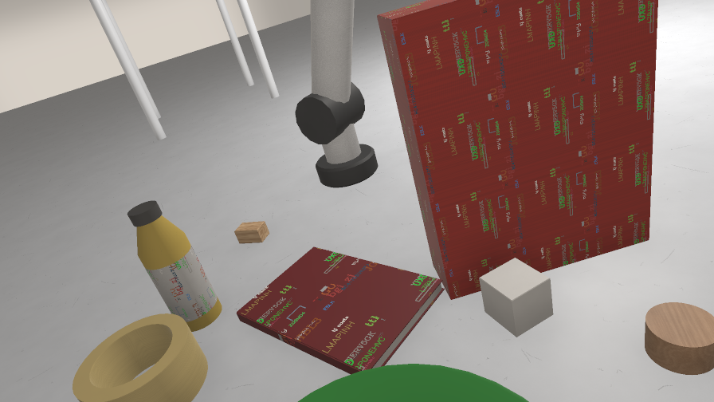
Looking at this photo, what's the depth of the spot at pixel column 325, row 82? No need to be exact.
about 668 millimetres

how far is it the block at pixel column 252, row 232 to the box at pixel column 525, row 128
No need to be exact.
about 405 millimetres

How far from the spot at pixel column 176, row 246 is the book at pixel column 343, row 309? No need to be exact.
about 184 millimetres

depth from camera for the box at pixel column 525, row 128
No need to be exact.
about 375 millimetres

Camera distance of the block at pixel column 252, row 232? No need to be exact.
about 640 millimetres

How far off is the book at pixel column 343, row 309 from whoever took this picture? No need to be exact.
about 454 millimetres

Is the camera more than 200 millimetres away from the spot at pixel column 495, row 198? Answer yes or no.
yes

What is the true 3D distance from the spot at pixel column 495, row 198 to the spot at pixel column 484, row 173? No need to be exact.
about 28 millimetres

